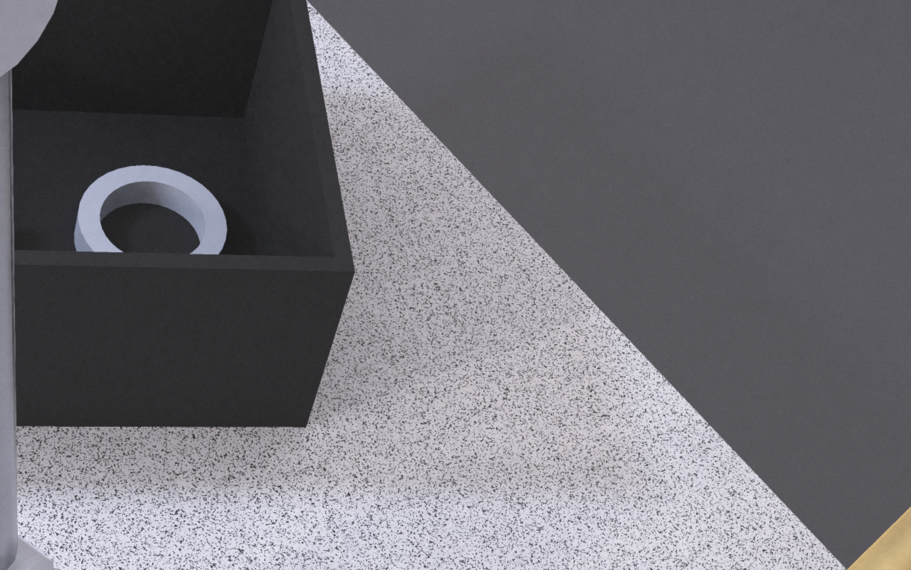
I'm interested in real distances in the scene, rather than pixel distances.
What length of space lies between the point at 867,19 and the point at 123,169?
1634mm

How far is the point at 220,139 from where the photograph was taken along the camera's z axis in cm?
189.3

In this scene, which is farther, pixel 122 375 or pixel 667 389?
pixel 667 389

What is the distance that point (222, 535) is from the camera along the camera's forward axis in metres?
1.669

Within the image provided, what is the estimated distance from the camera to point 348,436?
68.73 inches

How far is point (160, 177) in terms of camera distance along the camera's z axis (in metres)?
1.822

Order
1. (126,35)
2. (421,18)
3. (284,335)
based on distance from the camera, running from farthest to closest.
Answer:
1. (421,18)
2. (126,35)
3. (284,335)

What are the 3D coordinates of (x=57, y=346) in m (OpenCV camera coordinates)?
(-0.258, 0.040, 1.626)

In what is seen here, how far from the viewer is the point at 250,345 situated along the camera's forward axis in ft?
5.444

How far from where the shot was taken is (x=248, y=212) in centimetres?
185.2

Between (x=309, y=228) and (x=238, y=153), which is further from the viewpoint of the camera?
(x=238, y=153)

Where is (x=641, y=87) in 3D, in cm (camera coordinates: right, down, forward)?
(22.6, -23.9, 305.4)

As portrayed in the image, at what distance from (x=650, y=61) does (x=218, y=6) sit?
4.396 feet

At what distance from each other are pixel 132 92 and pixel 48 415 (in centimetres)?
29.9

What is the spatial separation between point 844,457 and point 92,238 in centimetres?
121.5

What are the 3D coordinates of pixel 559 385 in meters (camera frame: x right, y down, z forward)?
(0.076, 0.073, 1.820)

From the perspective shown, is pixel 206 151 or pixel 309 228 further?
pixel 206 151

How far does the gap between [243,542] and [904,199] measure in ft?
5.096

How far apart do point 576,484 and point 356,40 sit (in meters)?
1.315

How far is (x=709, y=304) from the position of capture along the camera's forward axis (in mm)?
2850

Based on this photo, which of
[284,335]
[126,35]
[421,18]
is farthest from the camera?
[421,18]

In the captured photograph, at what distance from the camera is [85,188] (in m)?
1.831

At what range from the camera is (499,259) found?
1.885m
